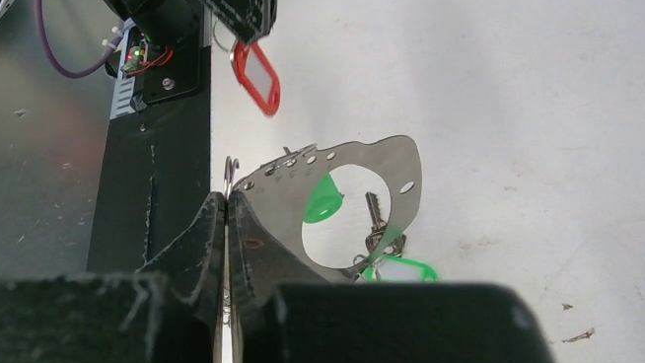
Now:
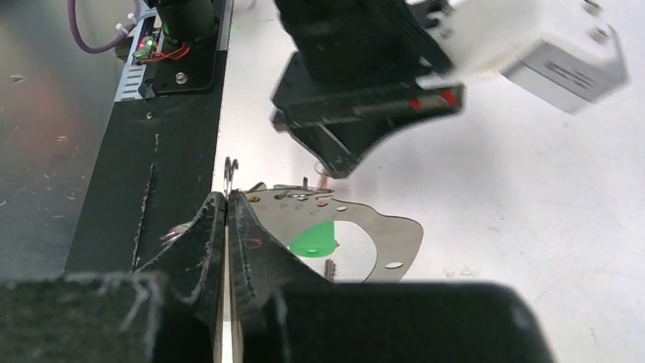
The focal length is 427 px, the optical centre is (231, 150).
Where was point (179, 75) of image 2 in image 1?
[166, 81]
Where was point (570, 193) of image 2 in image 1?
[595, 134]
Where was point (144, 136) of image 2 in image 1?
[140, 149]
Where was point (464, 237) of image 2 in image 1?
[477, 203]
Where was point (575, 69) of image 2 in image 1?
moved
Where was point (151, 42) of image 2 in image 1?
[138, 52]
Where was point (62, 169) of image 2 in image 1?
[70, 195]
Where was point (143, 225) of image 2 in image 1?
[149, 240]
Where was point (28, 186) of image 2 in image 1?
[41, 218]
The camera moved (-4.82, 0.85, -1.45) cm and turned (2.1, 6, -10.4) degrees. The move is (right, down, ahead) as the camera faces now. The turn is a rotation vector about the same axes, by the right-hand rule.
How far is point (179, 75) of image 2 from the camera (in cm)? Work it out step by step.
In image 1: (166, 81)
Lens distortion: small
Corrected for the turn = (166, 81) rotated by (-2.1, -6, 10.4) degrees = (133, 81)
Shift in x = 133 - 179 = -46 px
Pixels from centre = 133 - 231 = -98 px
Depth = (focal length * move right - pixels from centre * move ahead) / shift = (427 * (-4.82) - (-98) * (-1.45)) / (-46) = (-2058.14 - 142.1) / (-46) = -2200.24 / (-46) = 47.8 cm
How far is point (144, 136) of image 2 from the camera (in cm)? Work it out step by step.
In image 1: (140, 149)
Lens distortion: small
Corrected for the turn = (140, 149) rotated by (-2.1, -6, 10.4) degrees = (93, 144)
Shift in x = 93 - 144 = -51 px
Pixels from centre = 93 - 231 = -138 px
Depth = (focal length * move right - pixels from centre * move ahead) / shift = (427 * (-4.82) - (-138) * (-1.45)) / (-51) = (-2058.14 - 200.1) / (-51) = -2258.24 / (-51) = 44.3 cm
